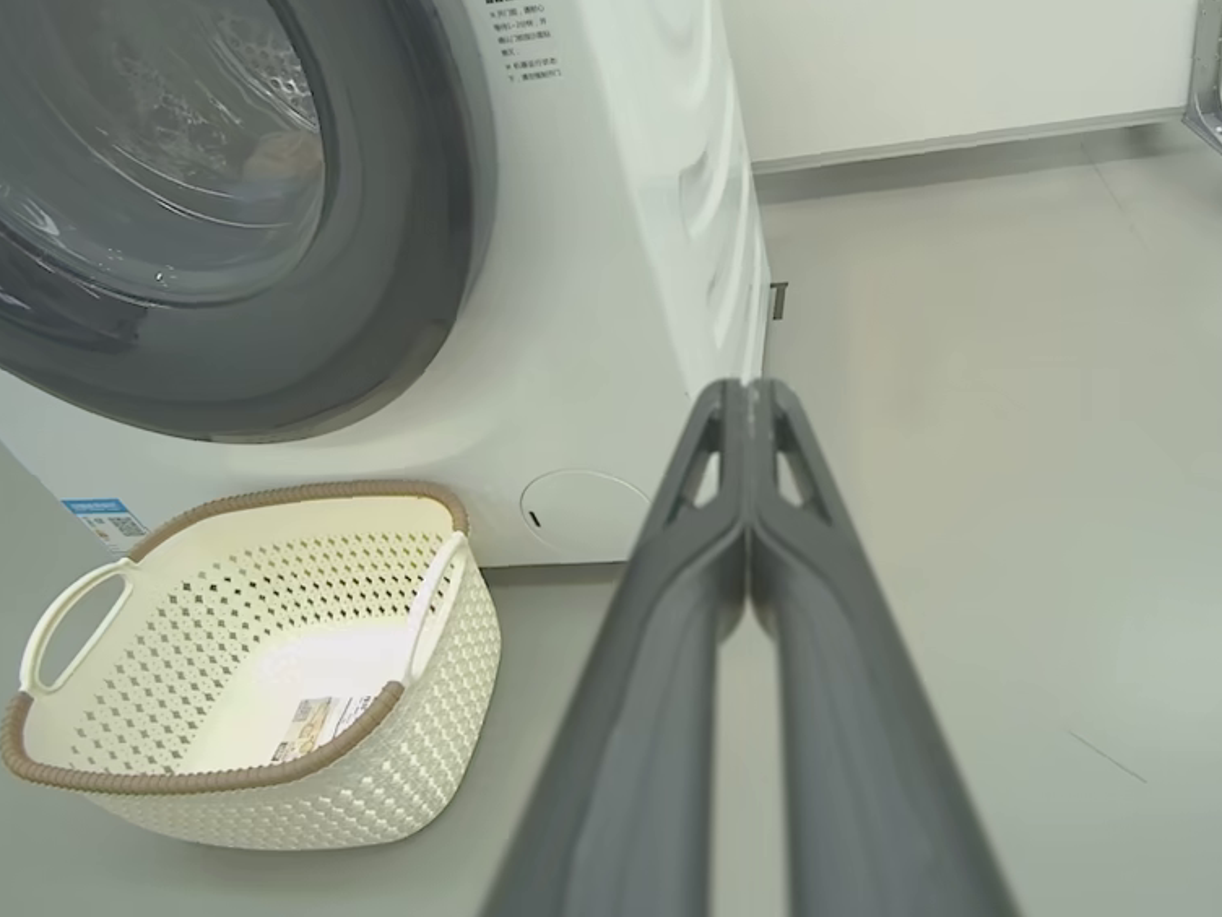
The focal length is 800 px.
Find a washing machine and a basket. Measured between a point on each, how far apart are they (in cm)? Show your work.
Washing machine: pixel (207, 41), depth: about 46.3 cm
Basket: pixel (257, 716), depth: about 64.0 cm
Offset across the image: about 47.5 cm
Depth offset = 64.0 - 46.3 = 17.7 cm
Distance = sqrt(offset across the image^2 + depth offset^2) = sqrt(47.5^2 + 17.7^2) = 50.7 cm
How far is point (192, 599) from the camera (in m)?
0.64
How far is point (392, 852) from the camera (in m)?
0.54
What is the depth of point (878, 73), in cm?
105.1
